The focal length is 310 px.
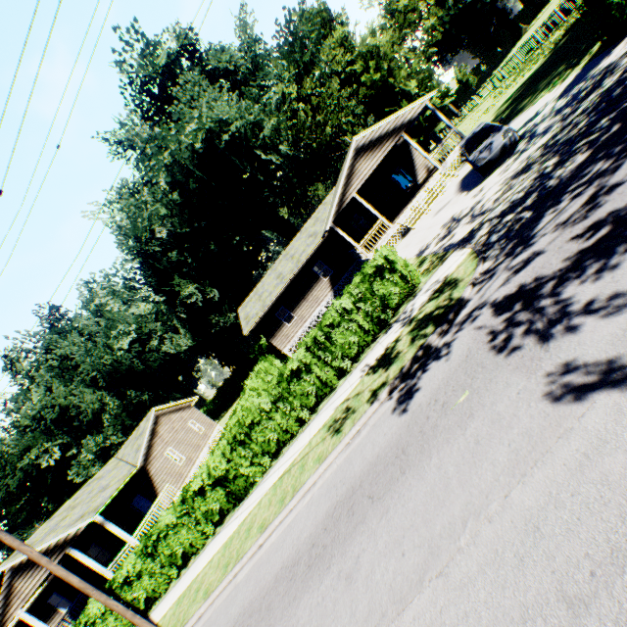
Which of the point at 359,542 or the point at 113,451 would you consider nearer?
the point at 359,542

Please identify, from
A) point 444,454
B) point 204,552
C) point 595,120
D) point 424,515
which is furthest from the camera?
point 204,552

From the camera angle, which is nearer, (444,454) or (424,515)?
(424,515)

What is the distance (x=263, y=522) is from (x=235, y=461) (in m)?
3.20

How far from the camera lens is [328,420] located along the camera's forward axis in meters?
10.3

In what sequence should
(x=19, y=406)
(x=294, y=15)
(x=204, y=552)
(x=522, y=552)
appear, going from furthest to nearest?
(x=19, y=406), (x=294, y=15), (x=204, y=552), (x=522, y=552)

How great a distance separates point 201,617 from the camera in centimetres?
880

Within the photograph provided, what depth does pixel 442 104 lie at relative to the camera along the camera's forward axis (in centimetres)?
4166

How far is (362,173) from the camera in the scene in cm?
2102

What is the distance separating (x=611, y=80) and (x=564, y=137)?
2166 mm

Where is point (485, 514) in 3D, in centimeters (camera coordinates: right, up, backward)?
(219, -257, -400)

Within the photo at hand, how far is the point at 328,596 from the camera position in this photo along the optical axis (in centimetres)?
532

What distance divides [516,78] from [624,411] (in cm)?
3393

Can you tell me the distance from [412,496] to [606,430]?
2.94 metres

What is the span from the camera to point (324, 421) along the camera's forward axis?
34.7ft

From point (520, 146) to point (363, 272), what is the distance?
8.84 m

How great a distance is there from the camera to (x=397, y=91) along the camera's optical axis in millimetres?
41688

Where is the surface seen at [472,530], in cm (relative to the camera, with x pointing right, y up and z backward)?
(203, -277, -400)

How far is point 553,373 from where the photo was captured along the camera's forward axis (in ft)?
14.9

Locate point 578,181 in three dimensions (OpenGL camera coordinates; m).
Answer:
(6.28, 3.12, -7.43)

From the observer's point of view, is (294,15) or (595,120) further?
(294,15)

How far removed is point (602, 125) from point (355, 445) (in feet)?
34.6

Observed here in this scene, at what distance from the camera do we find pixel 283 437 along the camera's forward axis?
12523 millimetres
